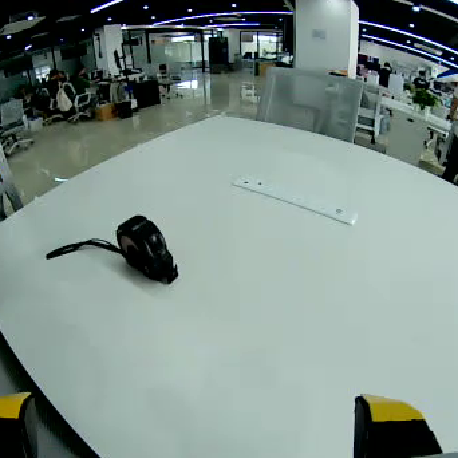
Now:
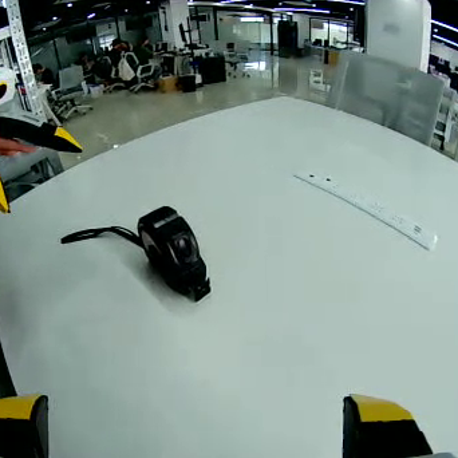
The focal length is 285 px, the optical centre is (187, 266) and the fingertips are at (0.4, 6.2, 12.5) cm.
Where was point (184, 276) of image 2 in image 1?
[156, 266]
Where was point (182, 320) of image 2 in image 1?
[161, 300]
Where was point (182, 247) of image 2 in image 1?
[155, 242]
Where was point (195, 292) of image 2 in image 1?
[167, 276]
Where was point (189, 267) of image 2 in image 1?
[160, 258]
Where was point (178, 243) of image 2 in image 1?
[152, 239]
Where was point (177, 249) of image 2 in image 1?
[151, 244]
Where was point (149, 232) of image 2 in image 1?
[128, 235]
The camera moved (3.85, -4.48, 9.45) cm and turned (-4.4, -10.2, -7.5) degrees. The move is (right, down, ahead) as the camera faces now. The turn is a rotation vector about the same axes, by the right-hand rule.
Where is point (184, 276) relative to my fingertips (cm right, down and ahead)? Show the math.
Same point in image 1: (156, 266)
Lens distortion: small
Corrected for the turn = (156, 266) rotated by (4.4, 10.2, 7.5) degrees = (208, 243)
Parallax in y = 243 - 276 = -33 px
Pixels from centre = 243 - 266 = -23 px
Depth = (focal length × move down - pixels from centre × move ahead) / parallax = (285 × (-4.48) - (-23) × 9.45) / (-33) = (-1276.8 - (-217.35)) / (-33) = -1059.45 / (-33) = 32.1 cm
Right of the camera = (x - centre x) × depth / focal length = (184 - 187) × 32.1 / 285 = -0.3 cm
Down from the camera = (y - centre y) × depth / focal length = (276 - 266) × 32.1 / 285 = 1.1 cm
Offset = (right, down, depth) - fingertips = (-0.3, 1.1, 32.1) - (0.4, 6.2, 12.5) = (-0.7, -5.1, 19.6) cm
Would closing now pinch that exact spot? no
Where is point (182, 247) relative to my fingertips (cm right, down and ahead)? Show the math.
Same point in image 1: (155, 242)
Lens distortion: small
Corrected for the turn = (155, 242) rotated by (4.4, 10.2, 7.5) degrees = (211, 219)
Parallax in x = 211 - 182 = 29 px
Pixels from centre = 211 - 187 = 24 px
Depth = (focal length × move right - pixels from centre × move ahead) / parallax = (285 × 3.85 - 24 × 9.45) / 29 = (1097.25 - 226.8) / 29 = 870.45 / 29 = 30.0 cm
Right of the camera = (x - centre x) × depth / focal length = (182 - 187) × 30.0 / 285 = -0.5 cm
Down from the camera = (y - centre y) × depth / focal length = (247 - 266) × 30.0 / 285 = -2.0 cm
Offset = (right, down, depth) - fingertips = (-0.5, -2.0, 30.0) - (0.4, 6.2, 12.5) = (-0.9, -8.2, 17.5) cm
Would closing now pinch that exact spot? no
